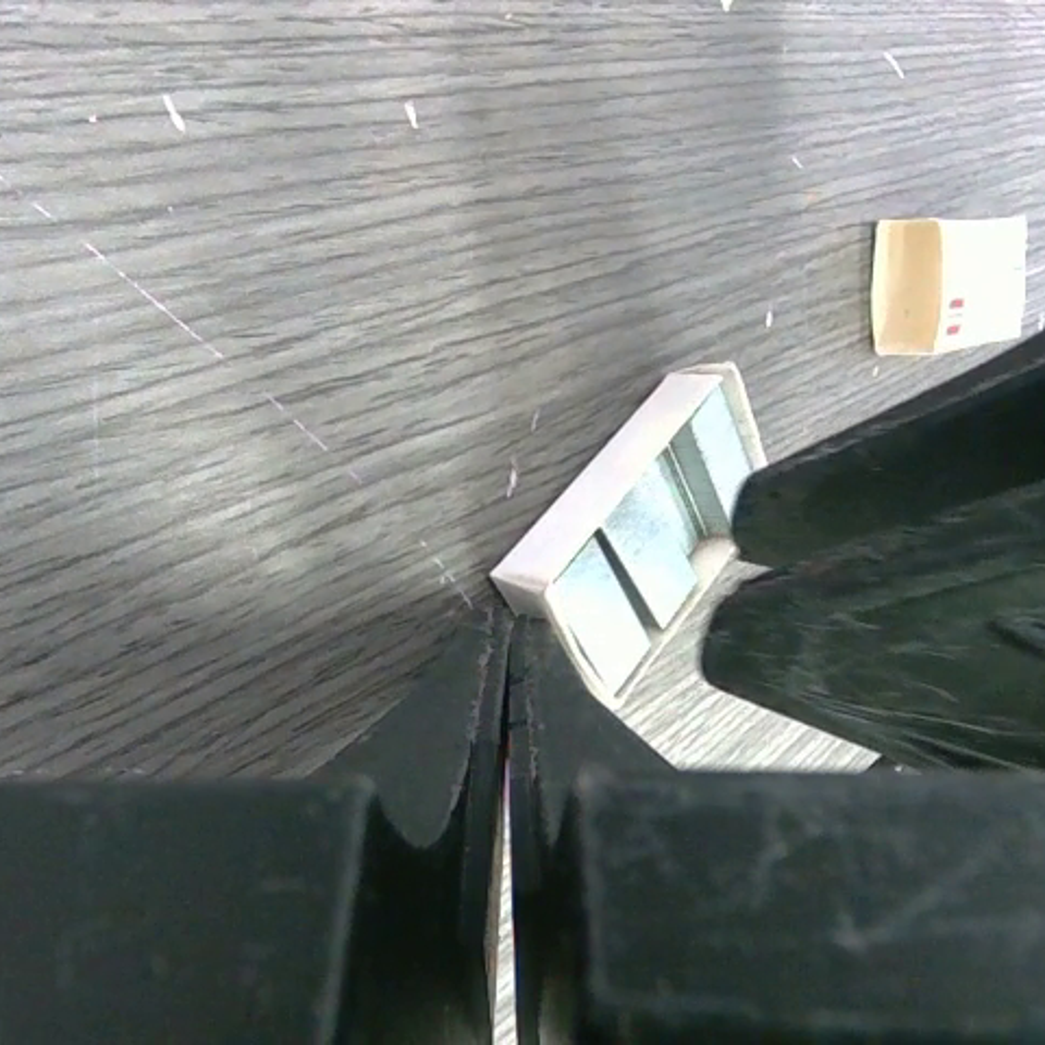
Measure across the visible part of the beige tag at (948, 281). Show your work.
Real size ≈ 2.9 cm
Endpoints: (947, 221), (951, 349)
Size in the image = √((951 - 947)² + (349 - 221)²) = 128 px
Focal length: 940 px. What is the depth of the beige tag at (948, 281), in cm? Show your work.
Depth = focal length × real size / size in the image = 940 × 2.9 / 128 = 21.3 cm
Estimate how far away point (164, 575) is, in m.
0.115
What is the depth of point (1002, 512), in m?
0.101
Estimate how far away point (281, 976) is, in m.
0.030
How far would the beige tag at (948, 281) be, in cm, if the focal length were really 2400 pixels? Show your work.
Depth = focal length × real size / size in the image = 2400 × 2.9 / 128 = 54.4 cm
